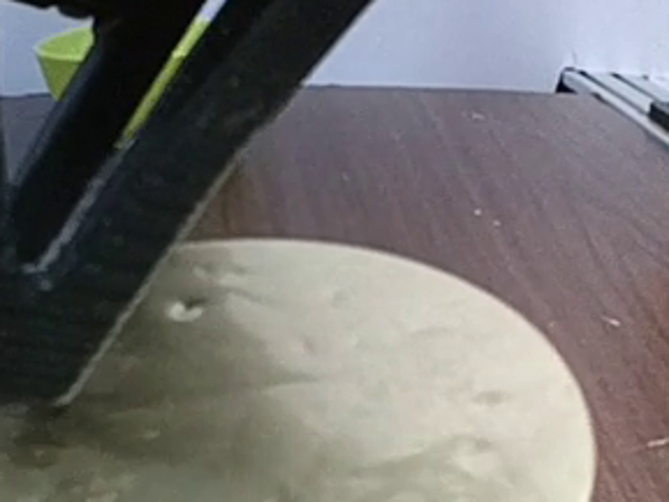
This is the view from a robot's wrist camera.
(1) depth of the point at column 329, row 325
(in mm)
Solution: 100
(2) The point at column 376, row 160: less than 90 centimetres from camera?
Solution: Yes.
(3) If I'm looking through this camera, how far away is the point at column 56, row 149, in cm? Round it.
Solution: 12
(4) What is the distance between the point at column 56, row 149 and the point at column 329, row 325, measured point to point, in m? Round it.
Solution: 0.05
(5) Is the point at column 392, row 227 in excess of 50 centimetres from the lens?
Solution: No.
